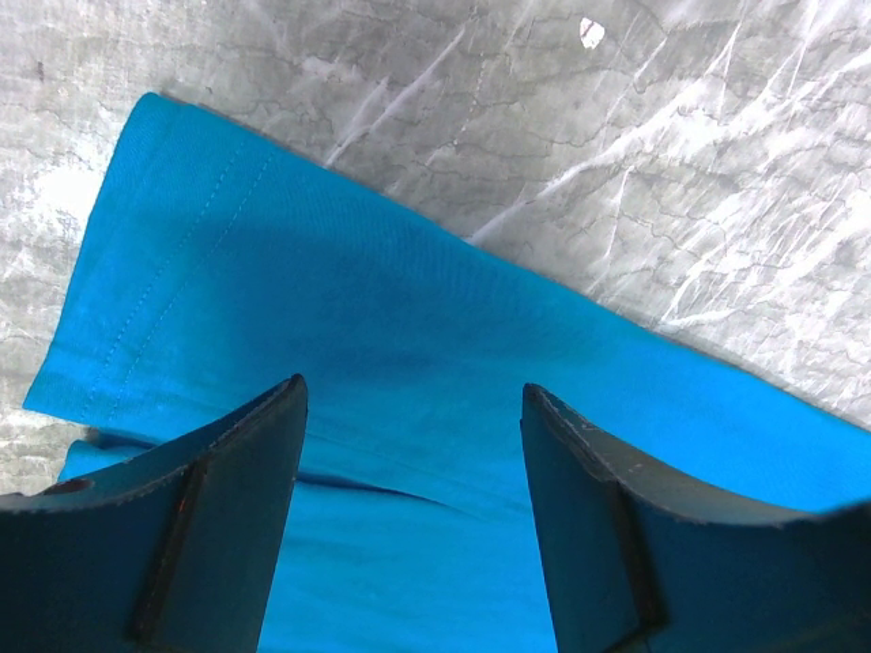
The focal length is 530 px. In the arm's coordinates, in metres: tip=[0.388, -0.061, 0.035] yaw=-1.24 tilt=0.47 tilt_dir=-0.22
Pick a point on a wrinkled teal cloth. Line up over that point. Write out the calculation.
Wrinkled teal cloth: at (237, 268)
Going straight down, the gripper lands at: (397, 355)
Gap right in the picture ≈ -0.043 m
Gap up in the picture ≈ 0.033 m
Picture right, in the arm's axes = (cos(yaw), sin(yaw)) = (cos(-1.24), sin(-1.24)) = (0.325, -0.946)
Picture up, in the arm's axes = (-sin(yaw), cos(yaw)) = (0.946, 0.325)
Move = gap right × picture right + gap up × picture up = -0.043 × (0.325, -0.946) + 0.033 × (0.946, 0.325) = (0.017, 0.051) m
New position = tip + move = (0.388, -0.061) + (0.017, 0.051) = (0.405, -0.010) m
Length of the move = √(0.017² + 0.051²) = 0.054 m
Already lined up (within 0.02 m)? 0.054 ≥ 0.02, so no
